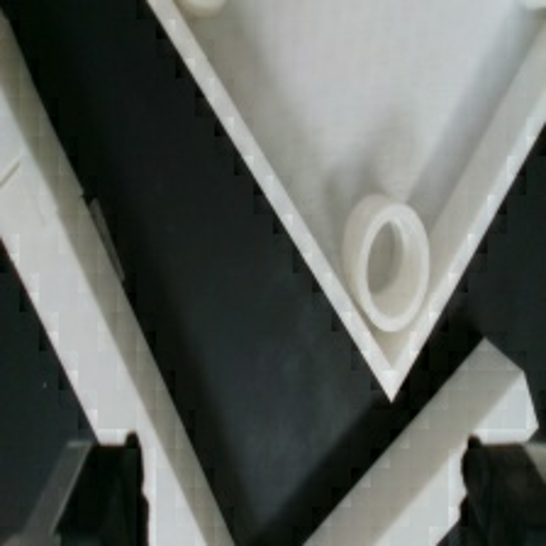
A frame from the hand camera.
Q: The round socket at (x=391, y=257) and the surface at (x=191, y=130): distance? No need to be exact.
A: 0.11 m
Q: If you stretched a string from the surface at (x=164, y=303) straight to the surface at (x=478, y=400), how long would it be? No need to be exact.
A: 0.16 m
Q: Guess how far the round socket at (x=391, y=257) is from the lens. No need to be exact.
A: 0.20 m
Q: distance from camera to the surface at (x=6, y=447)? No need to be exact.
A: 0.19 m
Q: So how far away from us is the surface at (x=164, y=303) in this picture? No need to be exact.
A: 0.19 m
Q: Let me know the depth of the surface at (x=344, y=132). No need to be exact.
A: 0.19 m
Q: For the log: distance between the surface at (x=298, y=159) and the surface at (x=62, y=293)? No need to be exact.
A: 0.11 m
